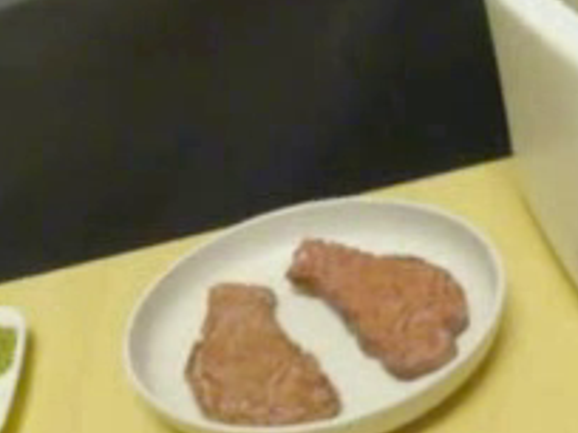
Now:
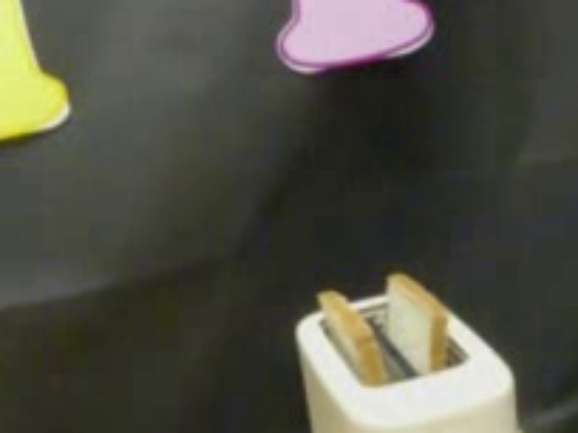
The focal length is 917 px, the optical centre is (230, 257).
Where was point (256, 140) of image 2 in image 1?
out of view
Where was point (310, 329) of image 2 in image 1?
out of view
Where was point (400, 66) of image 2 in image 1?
out of view
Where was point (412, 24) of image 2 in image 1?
out of view
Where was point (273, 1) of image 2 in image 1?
out of view
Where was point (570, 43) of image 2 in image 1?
out of view
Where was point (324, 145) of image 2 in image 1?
out of view
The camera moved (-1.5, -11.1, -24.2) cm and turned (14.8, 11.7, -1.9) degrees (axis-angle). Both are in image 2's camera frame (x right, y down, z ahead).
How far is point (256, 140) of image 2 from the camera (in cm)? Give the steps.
In image 1: out of view, so can't triangulate
Depth by eye ≈ 90.3 cm
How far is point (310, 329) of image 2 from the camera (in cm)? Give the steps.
In image 1: out of view, so can't triangulate
Depth by eye ≈ 74.7 cm
